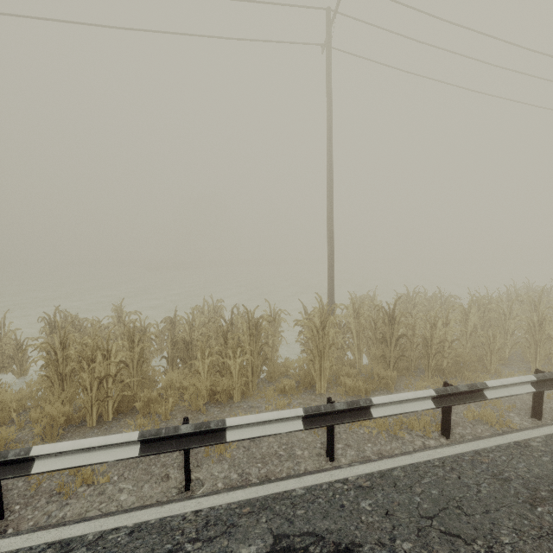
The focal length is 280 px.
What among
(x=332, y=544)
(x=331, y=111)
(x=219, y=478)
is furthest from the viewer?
(x=331, y=111)

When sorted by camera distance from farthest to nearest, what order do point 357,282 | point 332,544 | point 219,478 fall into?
point 357,282
point 219,478
point 332,544

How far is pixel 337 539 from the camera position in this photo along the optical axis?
2.75 meters

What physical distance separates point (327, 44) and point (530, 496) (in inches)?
532

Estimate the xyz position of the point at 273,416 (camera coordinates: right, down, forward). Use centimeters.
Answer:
(-4, 178, 352)

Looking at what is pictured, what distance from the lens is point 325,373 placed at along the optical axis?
5.96m

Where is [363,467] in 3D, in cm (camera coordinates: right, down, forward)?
(117, 258, 373)

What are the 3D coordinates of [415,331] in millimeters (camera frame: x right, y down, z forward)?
(3952, 1563, 7879)

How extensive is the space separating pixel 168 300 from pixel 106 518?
790 inches

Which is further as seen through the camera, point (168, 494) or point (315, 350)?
point (315, 350)

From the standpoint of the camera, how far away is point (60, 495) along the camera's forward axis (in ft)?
11.5

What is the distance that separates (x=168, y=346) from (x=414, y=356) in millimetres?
6320

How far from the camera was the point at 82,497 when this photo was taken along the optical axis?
3453 mm

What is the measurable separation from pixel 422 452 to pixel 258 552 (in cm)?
268

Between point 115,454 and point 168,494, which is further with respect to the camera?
point 168,494

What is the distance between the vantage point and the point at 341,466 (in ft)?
12.6

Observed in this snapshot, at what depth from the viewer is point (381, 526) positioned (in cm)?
288

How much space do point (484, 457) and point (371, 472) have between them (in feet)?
5.51

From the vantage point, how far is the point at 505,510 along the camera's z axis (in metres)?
3.05

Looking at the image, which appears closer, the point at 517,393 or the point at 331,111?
the point at 517,393

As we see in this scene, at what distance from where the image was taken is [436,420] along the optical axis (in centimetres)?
504

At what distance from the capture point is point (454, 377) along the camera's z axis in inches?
266
